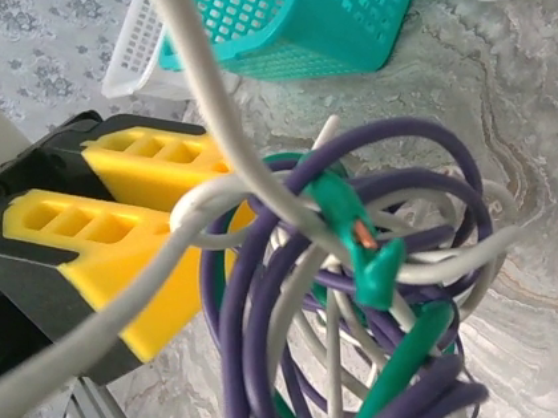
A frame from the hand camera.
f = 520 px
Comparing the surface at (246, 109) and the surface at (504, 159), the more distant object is the surface at (246, 109).
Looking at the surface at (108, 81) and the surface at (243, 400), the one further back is the surface at (108, 81).
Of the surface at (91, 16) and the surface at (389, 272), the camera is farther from the surface at (91, 16).
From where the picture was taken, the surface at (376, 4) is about 369 millimetres away.
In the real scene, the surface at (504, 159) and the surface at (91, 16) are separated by 656 millimetres, point to point.
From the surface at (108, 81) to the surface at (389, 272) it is 750 millimetres.
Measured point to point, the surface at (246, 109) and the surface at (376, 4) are 243 millimetres apart.
